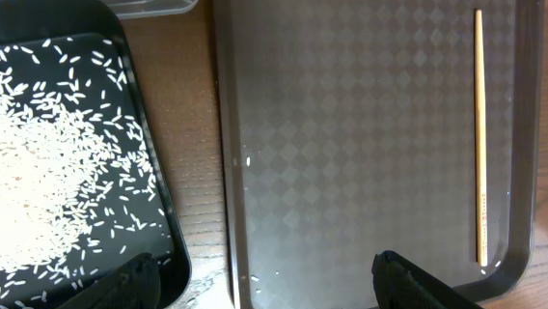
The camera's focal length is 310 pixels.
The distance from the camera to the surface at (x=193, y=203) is 9.0 inches.
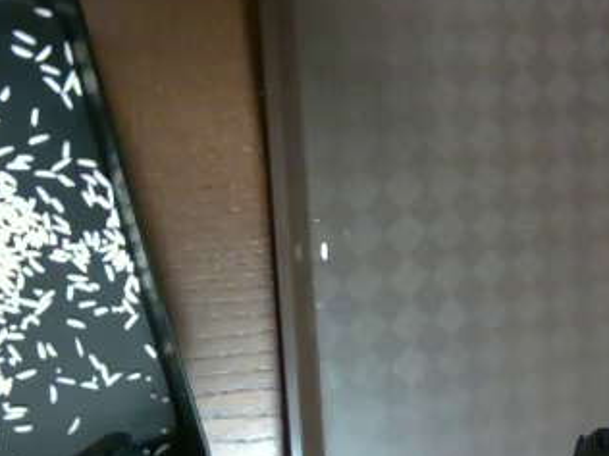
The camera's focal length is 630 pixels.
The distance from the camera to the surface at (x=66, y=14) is 8.3 inches.
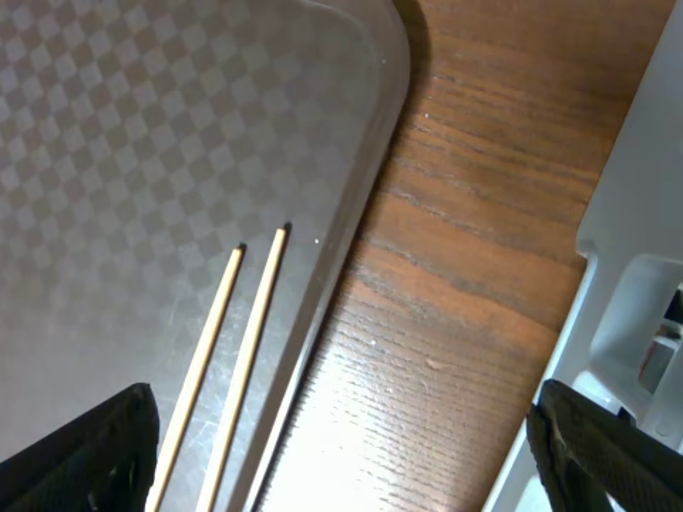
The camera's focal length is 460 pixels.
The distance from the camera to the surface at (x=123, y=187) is 9.7 inches.
